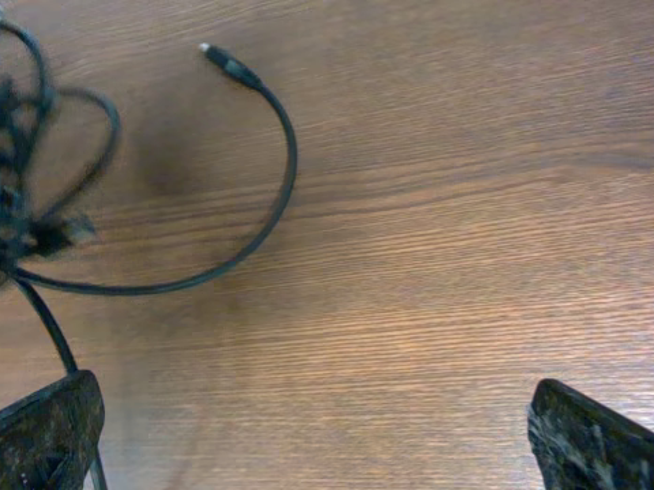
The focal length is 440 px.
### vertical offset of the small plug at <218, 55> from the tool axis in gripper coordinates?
In gripper coordinates, the vertical correction needed to align with the small plug at <218, 55> is 2.5 inches up.

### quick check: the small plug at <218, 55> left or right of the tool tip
With the gripper as reference, the small plug at <218, 55> sits to the left.

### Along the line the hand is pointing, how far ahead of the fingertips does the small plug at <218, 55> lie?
The gripper's remaining advance to be level with the small plug at <218, 55> is 11.6 inches.

